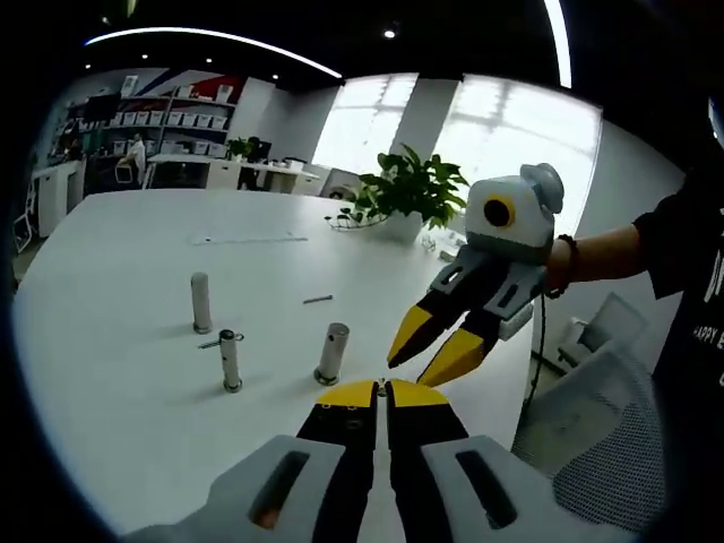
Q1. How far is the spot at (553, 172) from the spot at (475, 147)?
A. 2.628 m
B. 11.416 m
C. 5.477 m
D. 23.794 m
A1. A

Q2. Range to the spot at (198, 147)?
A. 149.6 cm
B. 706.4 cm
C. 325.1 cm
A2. C

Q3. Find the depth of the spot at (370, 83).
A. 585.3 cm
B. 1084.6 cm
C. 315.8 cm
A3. C

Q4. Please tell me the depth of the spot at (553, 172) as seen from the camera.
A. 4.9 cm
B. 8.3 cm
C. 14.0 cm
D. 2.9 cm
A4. C

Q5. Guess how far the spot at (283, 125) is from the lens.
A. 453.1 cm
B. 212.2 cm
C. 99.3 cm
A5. A

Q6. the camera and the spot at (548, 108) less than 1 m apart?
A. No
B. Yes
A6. A

